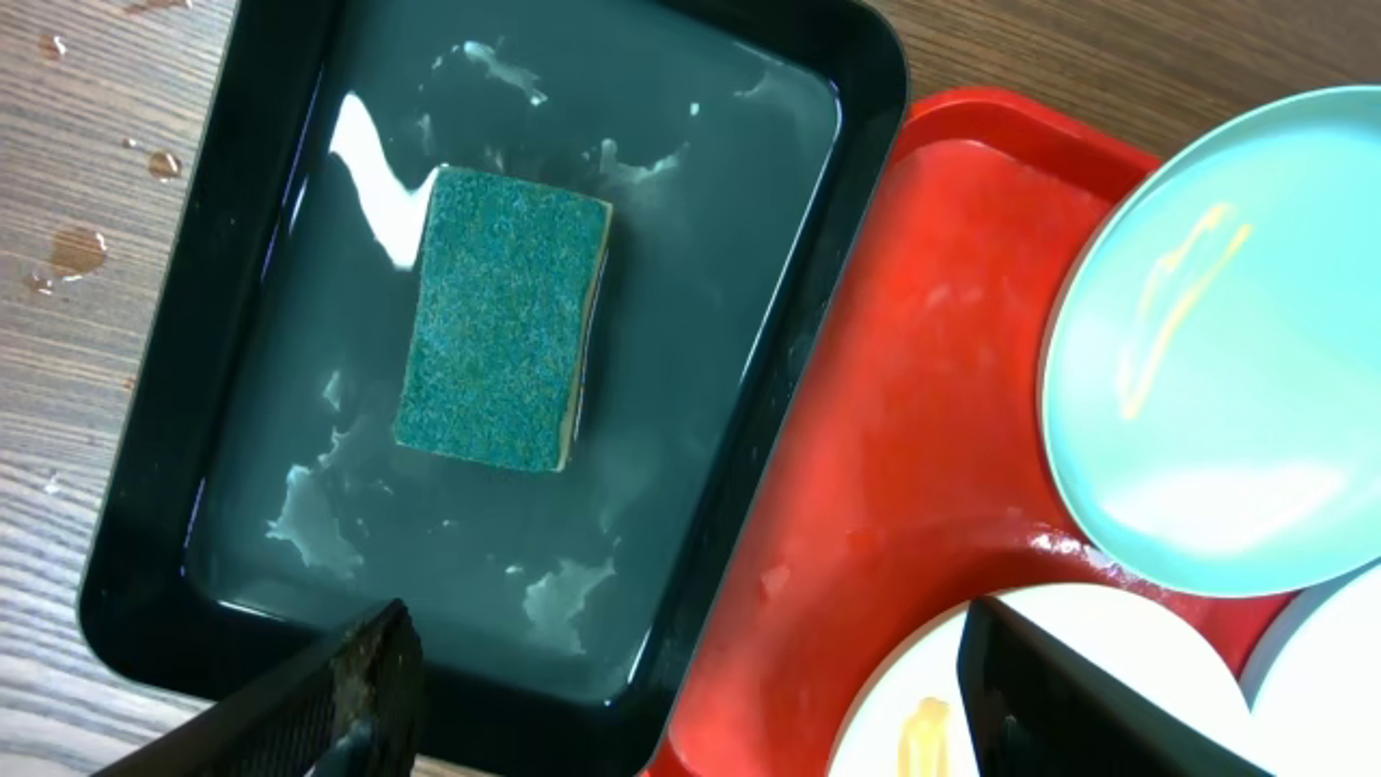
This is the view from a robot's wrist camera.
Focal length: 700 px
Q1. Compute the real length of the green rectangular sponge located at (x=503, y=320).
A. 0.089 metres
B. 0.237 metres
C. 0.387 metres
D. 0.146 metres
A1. A

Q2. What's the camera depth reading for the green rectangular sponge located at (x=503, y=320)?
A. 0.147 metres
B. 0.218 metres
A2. B

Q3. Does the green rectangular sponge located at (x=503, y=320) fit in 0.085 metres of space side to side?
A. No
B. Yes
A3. B

